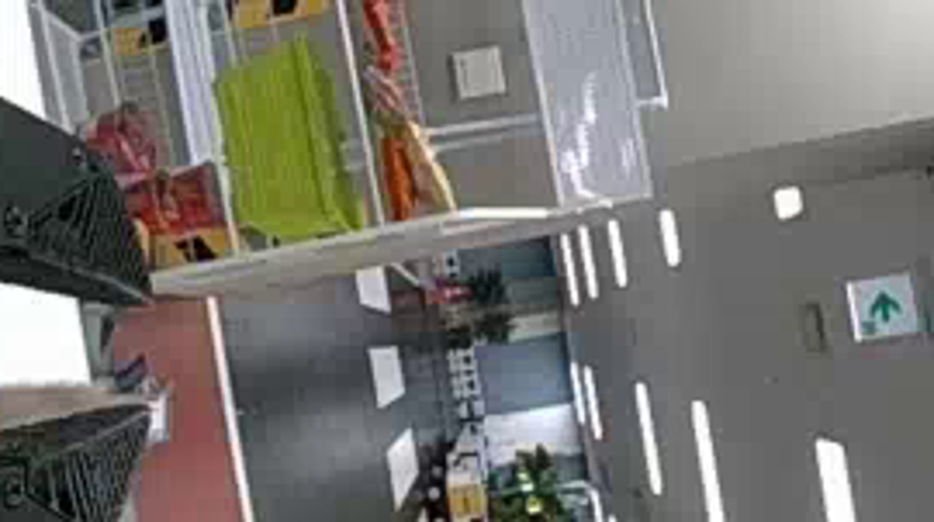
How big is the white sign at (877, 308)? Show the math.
Real size: about 23.2 cm
Endpoints: (854, 312), (919, 303)
Apparent size = sqrt((919 - 854)^2 + (312 - 303)^2) = 66 px
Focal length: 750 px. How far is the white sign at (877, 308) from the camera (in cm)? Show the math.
Distance from the camera = focal length * real size / apparent size = 750 * 23.2 / 66 = 263.6 cm
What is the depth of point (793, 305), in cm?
395.9
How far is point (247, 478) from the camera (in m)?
3.114
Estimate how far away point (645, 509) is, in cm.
866.0
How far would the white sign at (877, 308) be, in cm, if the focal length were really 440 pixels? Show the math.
Distance from the camera = focal length * real size / apparent size = 440 * 23.2 / 66 = 154.7 cm
